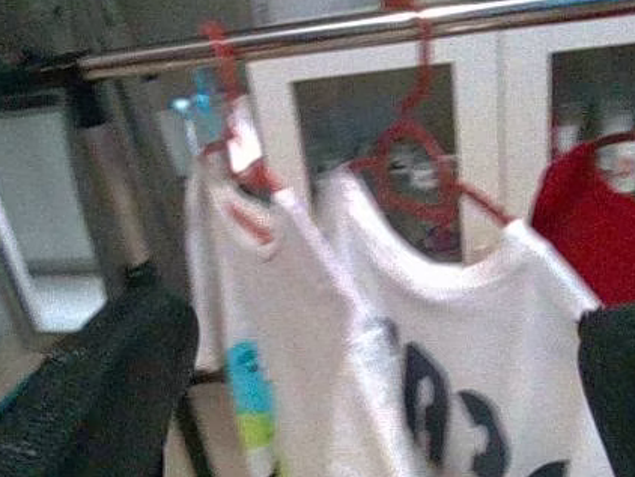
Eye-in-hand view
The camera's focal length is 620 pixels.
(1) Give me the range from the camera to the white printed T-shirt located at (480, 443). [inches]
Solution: 17.1 in.
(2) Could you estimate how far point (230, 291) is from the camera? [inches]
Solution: 22.9 in.
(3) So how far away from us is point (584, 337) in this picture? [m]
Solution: 0.100 m.
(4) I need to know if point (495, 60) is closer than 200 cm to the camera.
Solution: Yes.
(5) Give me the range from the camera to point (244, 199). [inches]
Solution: 19.7 in.
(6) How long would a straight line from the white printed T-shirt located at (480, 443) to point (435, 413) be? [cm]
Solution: 5.4 cm.
